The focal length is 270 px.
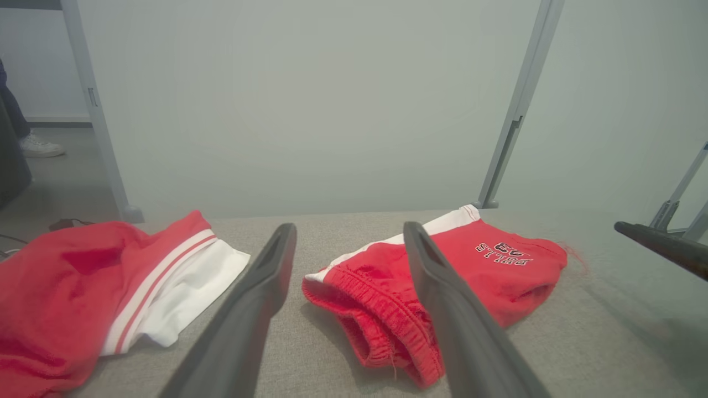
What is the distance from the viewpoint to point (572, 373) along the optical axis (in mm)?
207

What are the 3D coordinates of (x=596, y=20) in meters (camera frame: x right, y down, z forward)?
(0.618, -0.489, 0.650)

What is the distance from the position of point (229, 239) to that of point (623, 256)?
546 mm

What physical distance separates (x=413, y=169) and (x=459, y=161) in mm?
140

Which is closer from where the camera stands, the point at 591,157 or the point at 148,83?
the point at 148,83

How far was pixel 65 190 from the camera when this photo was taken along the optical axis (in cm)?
119.7

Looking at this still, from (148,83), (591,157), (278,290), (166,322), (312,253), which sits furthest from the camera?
(591,157)

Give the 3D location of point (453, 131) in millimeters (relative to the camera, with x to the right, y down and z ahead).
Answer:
(265, -212, 720)

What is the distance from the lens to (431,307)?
0.079 m

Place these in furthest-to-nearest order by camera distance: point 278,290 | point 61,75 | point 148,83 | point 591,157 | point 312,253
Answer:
point 61,75 > point 591,157 > point 148,83 > point 312,253 > point 278,290

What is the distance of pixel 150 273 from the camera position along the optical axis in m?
0.227

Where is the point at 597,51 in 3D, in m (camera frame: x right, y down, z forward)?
(0.654, -0.432, 0.692)

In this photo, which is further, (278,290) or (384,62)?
(384,62)

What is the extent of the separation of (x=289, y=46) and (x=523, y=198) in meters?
0.824

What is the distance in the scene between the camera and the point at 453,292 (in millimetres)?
72

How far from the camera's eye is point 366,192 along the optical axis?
29.46 inches

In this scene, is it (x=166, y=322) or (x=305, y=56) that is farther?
(x=305, y=56)

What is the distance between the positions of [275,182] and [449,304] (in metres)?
0.656

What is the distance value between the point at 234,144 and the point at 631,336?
70.7cm

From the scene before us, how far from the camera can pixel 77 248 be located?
21.4 cm

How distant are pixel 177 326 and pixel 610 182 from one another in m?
1.316

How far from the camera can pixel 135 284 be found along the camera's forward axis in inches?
8.51

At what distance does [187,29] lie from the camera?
0.497 metres
